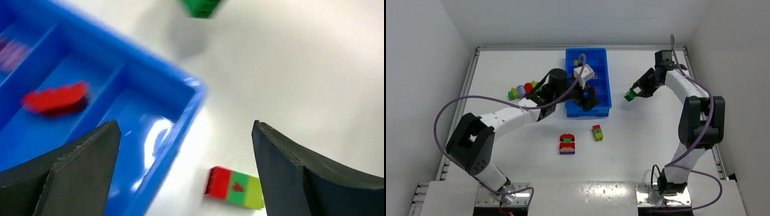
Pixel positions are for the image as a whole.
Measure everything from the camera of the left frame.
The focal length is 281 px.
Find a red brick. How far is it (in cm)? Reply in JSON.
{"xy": [55, 98], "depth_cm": 29.0}
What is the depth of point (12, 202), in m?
0.065
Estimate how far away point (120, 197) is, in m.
0.296
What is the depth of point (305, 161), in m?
0.090
